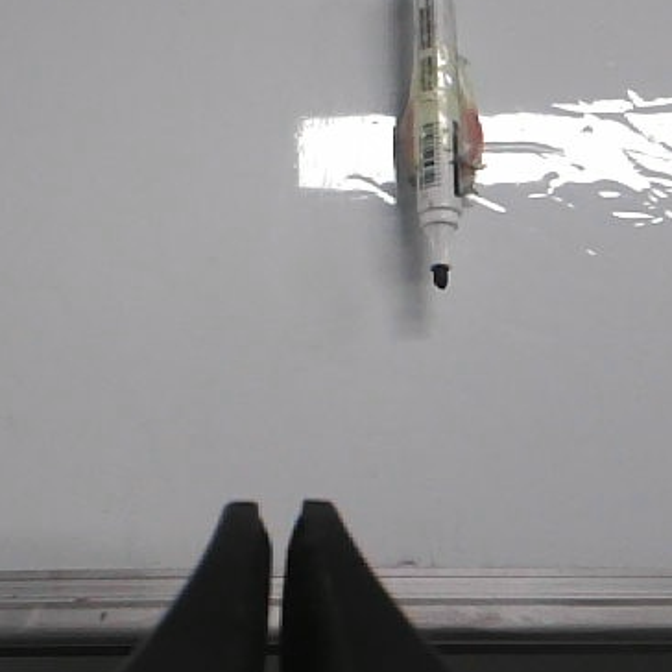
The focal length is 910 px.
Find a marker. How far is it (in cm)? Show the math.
Position in the image: (440, 137)
Opposite edges: (403, 112), (474, 101)
Size in the image = sqrt((474 - 403)**2 + (112 - 101)**2) = 72 px
Actual size ~ 2.6 cm
Depth = focal length * actual size / size in the image = 910 * 2.6 / 72 = 32.9 cm
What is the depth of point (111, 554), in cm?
28.4
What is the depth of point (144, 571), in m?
0.282
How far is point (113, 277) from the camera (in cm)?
31.2
